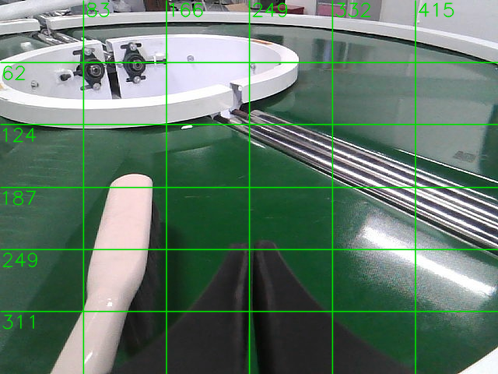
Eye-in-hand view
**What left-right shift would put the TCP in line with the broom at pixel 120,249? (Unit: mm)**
Maybe 87mm to the left.

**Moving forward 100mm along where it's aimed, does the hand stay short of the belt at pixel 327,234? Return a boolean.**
True

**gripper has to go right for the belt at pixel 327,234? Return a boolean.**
True

